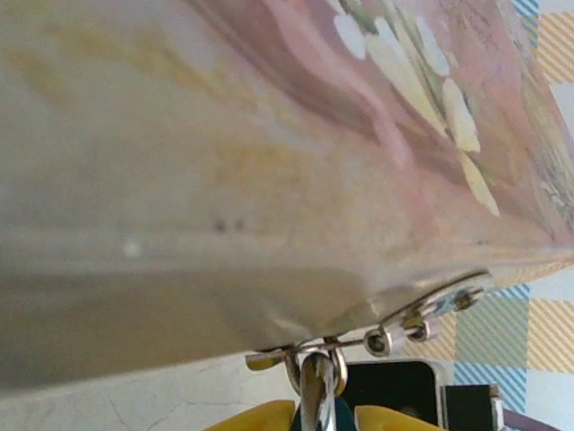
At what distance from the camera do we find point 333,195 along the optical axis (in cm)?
6.5

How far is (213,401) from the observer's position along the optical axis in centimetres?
29.7

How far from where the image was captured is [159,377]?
0.256 m

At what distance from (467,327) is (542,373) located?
4.10 inches

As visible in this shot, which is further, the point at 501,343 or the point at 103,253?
the point at 501,343

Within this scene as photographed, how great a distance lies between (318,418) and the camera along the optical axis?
2.87 inches

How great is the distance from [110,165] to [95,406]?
20.1 cm

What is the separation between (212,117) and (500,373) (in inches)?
26.25

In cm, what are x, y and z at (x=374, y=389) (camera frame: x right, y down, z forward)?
(3.3, 6.5, 18.9)

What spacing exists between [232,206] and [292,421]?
0.142 feet

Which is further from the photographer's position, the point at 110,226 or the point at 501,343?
the point at 501,343

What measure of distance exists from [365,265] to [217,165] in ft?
0.078

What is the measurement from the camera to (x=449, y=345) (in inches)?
25.81

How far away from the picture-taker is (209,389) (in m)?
0.293

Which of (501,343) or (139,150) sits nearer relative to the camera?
(139,150)

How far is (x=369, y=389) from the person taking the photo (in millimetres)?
190

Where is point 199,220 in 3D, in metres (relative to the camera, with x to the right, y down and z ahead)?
(-0.009, 0.001, 0.052)

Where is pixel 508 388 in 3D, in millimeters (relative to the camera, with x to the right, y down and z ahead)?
(277, 216, 621)

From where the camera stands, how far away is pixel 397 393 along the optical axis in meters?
0.186

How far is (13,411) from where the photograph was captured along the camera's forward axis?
0.614 ft
